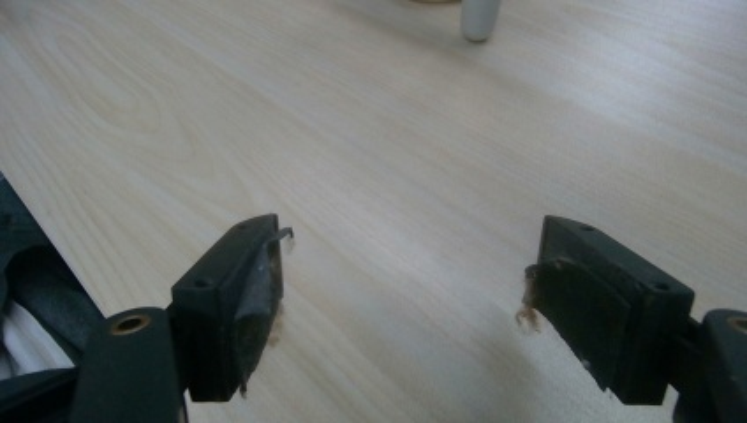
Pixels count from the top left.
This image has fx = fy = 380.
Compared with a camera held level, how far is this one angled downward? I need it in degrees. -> Roughly 59°.
